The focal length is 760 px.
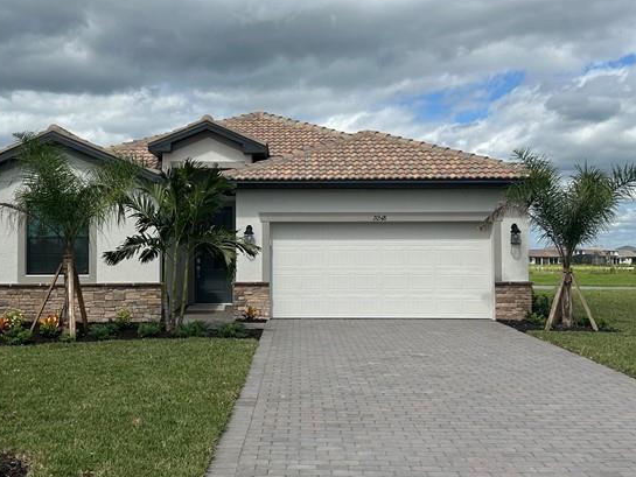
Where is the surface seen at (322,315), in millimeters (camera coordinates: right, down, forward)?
(100, 1907, 18860)

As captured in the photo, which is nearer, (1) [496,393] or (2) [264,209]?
(1) [496,393]

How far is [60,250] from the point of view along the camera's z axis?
1891cm

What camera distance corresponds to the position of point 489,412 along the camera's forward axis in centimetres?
875

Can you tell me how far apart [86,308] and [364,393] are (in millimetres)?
10972

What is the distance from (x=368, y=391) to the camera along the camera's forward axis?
9993mm

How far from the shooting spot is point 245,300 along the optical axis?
60.4 feet

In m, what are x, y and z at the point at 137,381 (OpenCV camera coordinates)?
(-2.50, 1.98, 10.41)

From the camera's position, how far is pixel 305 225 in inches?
743

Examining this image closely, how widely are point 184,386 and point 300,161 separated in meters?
10.3

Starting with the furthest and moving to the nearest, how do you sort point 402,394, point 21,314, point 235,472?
point 21,314
point 402,394
point 235,472

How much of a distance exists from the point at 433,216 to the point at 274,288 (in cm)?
428

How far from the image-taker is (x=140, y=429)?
765 cm

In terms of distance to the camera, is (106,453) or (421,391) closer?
(106,453)

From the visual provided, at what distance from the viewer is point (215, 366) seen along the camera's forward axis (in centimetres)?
1170

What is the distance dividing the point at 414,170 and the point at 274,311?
4903 mm

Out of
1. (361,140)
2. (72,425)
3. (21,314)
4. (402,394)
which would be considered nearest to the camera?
(72,425)

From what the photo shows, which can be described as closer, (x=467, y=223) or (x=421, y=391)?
(x=421, y=391)

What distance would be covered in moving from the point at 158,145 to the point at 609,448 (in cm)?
1653

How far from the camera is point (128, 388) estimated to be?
32.5 ft

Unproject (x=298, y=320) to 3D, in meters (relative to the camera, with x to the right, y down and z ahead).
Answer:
(-0.50, 2.00, 18.58)

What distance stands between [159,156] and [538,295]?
1134 cm

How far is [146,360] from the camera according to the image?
12.3 metres
